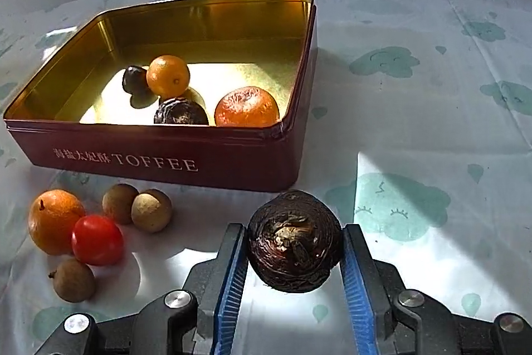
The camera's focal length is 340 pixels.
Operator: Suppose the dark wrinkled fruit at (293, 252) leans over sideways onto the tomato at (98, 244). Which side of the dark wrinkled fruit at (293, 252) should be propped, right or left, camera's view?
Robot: left
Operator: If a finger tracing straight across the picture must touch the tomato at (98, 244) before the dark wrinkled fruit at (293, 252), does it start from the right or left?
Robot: left
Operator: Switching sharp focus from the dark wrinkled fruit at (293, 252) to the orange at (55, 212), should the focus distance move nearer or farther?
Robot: farther
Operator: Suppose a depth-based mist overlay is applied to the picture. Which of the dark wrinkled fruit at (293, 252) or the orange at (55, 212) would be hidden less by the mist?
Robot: the dark wrinkled fruit
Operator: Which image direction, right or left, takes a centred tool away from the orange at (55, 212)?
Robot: right
